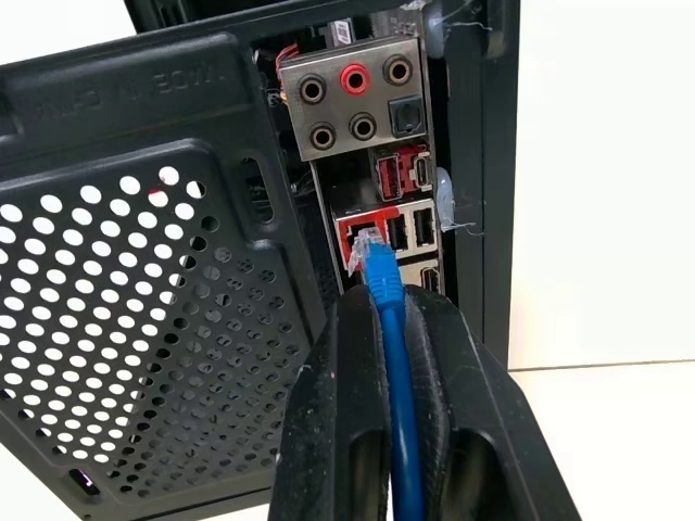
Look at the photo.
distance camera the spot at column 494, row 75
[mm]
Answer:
106 mm.
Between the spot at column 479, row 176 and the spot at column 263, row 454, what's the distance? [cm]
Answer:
13.0 cm.
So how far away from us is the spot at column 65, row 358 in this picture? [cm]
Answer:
13.2 cm.
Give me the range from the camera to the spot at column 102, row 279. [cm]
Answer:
12.0 cm.
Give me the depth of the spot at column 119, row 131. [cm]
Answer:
9.8 cm.
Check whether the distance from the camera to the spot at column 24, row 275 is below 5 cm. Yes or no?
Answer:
No.
